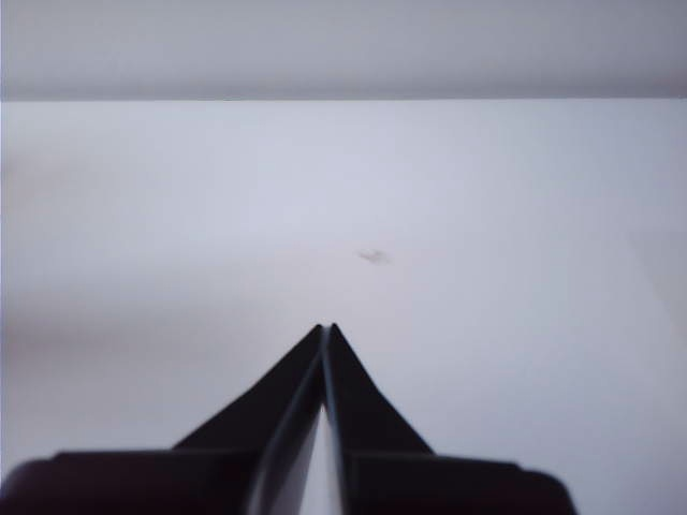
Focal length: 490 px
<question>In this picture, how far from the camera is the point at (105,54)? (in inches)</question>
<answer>20.8 in</answer>
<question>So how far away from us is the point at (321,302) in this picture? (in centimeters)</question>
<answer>29.0 cm</answer>
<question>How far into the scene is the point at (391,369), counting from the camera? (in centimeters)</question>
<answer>24.6 cm</answer>
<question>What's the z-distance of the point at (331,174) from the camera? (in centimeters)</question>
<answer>40.5 cm</answer>
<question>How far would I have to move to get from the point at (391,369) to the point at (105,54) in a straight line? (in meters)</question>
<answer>0.489 m</answer>
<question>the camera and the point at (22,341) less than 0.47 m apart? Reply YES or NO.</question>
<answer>YES</answer>
